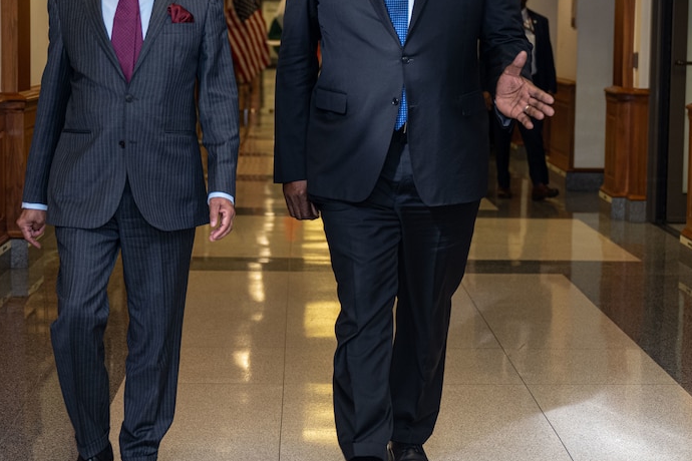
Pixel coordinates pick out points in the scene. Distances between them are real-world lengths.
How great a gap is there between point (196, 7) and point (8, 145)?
4477 millimetres

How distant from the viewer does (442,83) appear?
323 centimetres

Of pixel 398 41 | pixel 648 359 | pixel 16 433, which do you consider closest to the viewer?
pixel 398 41

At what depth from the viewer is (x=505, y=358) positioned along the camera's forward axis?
5153mm

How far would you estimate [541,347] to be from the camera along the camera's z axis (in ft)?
17.6

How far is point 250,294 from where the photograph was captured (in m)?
6.44

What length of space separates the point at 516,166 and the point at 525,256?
5751mm

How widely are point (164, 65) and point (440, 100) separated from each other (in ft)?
2.32

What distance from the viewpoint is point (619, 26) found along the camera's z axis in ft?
32.3

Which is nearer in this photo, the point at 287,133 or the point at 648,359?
the point at 287,133

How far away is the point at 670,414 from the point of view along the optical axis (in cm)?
439

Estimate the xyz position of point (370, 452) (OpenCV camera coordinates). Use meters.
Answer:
(0.06, 0.56, 3.26)

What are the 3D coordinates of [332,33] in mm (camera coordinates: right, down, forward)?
(-34, -497, 3232)

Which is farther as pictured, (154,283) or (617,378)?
(617,378)

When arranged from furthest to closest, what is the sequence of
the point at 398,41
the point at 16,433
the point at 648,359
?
1. the point at 648,359
2. the point at 16,433
3. the point at 398,41

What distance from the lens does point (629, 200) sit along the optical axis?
9.68 m

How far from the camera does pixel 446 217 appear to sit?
3.34m

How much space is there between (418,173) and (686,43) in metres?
6.64

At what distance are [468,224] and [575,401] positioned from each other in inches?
52.7

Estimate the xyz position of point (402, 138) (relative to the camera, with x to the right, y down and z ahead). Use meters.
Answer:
(0.14, -0.23, 3.25)

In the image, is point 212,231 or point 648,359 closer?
point 212,231

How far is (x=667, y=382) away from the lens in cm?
482

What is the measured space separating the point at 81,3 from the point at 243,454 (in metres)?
1.44
